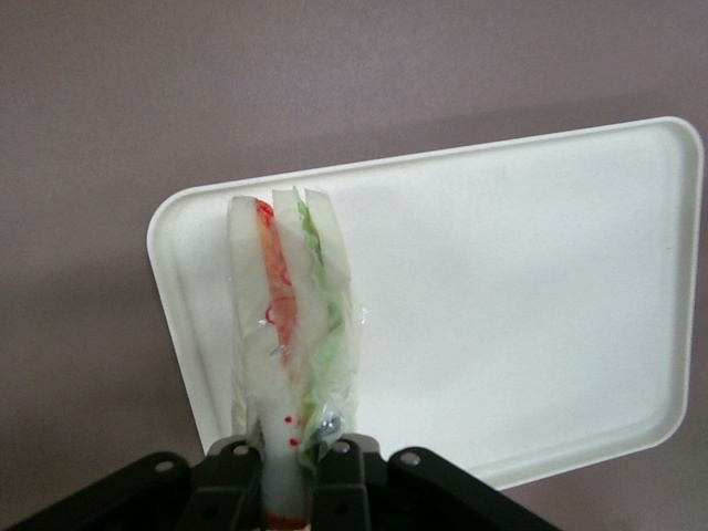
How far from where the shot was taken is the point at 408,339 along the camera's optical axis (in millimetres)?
305

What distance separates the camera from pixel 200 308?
0.888 feet

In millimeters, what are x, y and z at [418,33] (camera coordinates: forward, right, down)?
(264, 38, -147)

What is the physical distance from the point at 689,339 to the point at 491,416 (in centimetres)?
17.7

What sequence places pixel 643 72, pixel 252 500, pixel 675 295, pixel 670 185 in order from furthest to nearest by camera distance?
pixel 675 295 → pixel 670 185 → pixel 643 72 → pixel 252 500

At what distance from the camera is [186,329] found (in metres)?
0.272

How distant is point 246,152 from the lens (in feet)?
0.856

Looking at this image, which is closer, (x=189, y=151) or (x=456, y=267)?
(x=189, y=151)

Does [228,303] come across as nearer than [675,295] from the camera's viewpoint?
Yes

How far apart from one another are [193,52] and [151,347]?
7.19 inches

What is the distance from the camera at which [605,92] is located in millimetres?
294

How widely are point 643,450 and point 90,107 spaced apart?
1.610 feet

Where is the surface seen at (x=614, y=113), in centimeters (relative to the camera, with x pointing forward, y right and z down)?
(29.8, 18.0, -11.1)

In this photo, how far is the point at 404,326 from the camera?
30.2 centimetres

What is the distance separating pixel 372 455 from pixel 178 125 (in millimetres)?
219

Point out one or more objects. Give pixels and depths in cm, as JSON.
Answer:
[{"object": "sandwich", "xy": [289, 314], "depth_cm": 13.3}, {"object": "tray", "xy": [508, 299], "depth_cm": 31.3}]

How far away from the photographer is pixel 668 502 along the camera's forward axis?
0.391 metres

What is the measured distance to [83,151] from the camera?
24.5 cm
